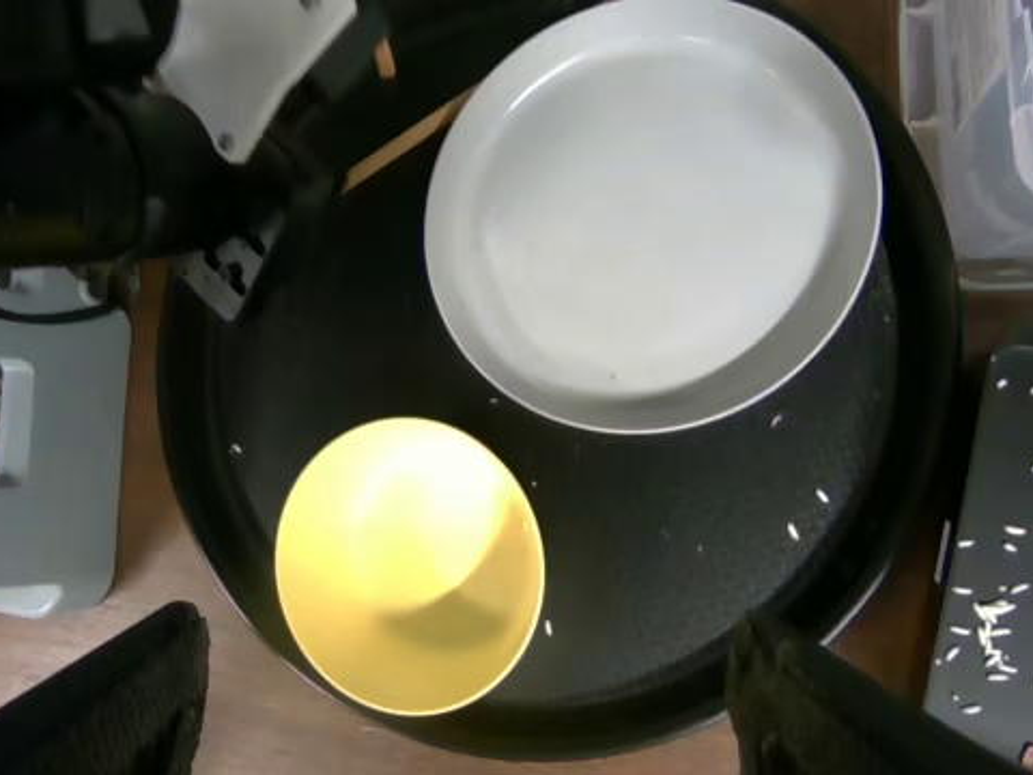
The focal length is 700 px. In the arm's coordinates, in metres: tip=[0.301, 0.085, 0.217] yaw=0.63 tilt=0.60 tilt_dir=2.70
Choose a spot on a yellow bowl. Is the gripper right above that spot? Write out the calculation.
Yellow bowl: pixel (409, 537)
Where the gripper would land: (623, 512)
Error right in the image ≈ -0.097 m
Error up in the image ≈ -0.014 m
Image right, in the arm's axes = (cos(yaw), sin(yaw)) = (cos(0.63), sin(0.63)) = (0.808, 0.589)
Image up, in the arm's axes = (-sin(yaw), cos(yaw)) = (-0.589, 0.808)
Move = error right × image right + error up × image up = -0.097 × (0.808, 0.589) + (-0.014) × (-0.589, 0.808) = (-0.070, -0.068) m
New position = tip + move = (0.301, 0.085) + (-0.070, -0.068) = (0.231, 0.017) m
Length of the move = √((-0.070)² + (-0.068)²) = 0.098 m
Lined up (within 0.02 m)? 0.098 ≥ 0.02, so no
